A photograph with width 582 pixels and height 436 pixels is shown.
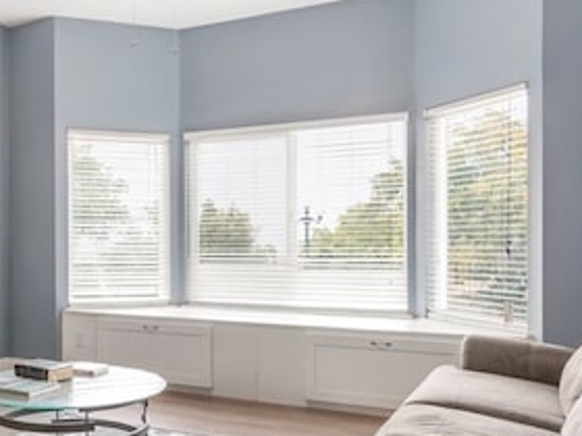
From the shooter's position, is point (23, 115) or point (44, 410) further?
point (23, 115)

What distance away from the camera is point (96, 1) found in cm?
470

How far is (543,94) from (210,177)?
2453 mm

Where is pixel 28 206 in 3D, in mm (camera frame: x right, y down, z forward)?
(-2181, -105, 4967)

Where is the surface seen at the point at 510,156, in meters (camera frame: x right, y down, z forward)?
(1.25, -0.35, 4.24)

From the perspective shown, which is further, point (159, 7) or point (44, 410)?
point (159, 7)

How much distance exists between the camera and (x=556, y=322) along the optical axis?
153 inches

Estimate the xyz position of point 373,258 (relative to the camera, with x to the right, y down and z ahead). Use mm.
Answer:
(560, 314, 4946)

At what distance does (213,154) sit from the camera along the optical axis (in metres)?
5.32

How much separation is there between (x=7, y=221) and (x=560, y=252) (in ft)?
13.0

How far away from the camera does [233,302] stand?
521 centimetres

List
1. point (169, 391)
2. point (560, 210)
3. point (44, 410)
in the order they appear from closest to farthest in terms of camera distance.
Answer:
point (44, 410) → point (560, 210) → point (169, 391)

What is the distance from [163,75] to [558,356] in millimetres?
3600

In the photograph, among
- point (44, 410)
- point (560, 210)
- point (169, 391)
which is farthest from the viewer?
point (169, 391)

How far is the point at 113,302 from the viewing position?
16.6 feet

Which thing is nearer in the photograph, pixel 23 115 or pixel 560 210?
pixel 560 210

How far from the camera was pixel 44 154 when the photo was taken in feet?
16.1

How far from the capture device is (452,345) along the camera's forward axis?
13.7ft

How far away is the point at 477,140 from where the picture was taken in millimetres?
4477

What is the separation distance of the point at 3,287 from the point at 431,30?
12.4ft

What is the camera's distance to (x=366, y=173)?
4985 mm

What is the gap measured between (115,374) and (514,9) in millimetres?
3095

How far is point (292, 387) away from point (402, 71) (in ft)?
7.81
